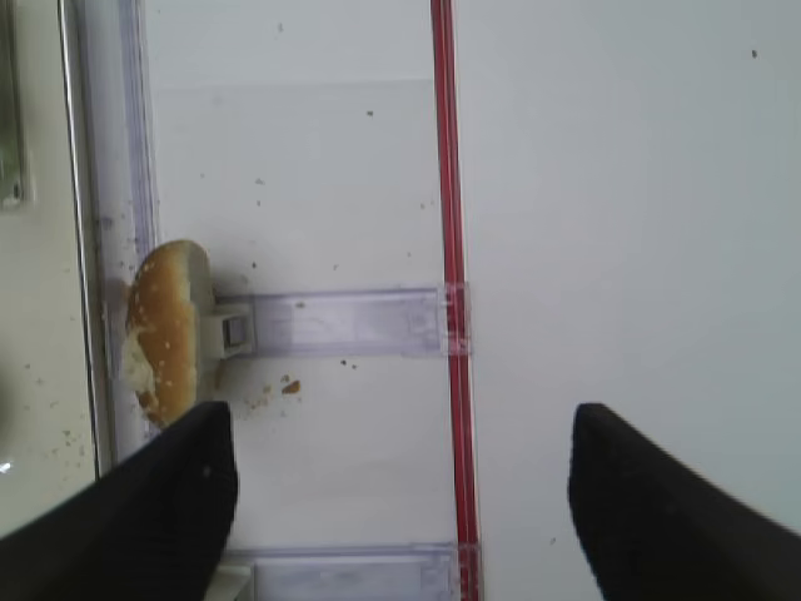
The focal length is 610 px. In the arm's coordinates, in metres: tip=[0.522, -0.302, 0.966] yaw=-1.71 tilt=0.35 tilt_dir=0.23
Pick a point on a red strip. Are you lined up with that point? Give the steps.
Red strip: at (443, 80)
Where the gripper would land: (451, 325)
Offset right in the image ~ -0.006 m
Offset up in the image ~ 0.126 m
Image right, in the arm's axes = (cos(yaw), sin(yaw)) = (cos(-1.71), sin(-1.71)) = (-0.139, -0.990)
Image up, in the arm's axes = (-sin(yaw), cos(yaw)) = (0.990, -0.139)
Move = offset right * image right + offset up * image up = -0.006 * (-0.139, -0.990) + 0.126 * (0.990, -0.139) = (0.126, -0.012) m
Target = tip + move = (0.522, -0.302) + (0.126, -0.012) = (0.648, -0.314) m
Distance to move = sqrt(0.126**2 + (-0.012)**2) = 0.127 m
Lined up (within 0.02 m)? 0.127 >= 0.02, so no
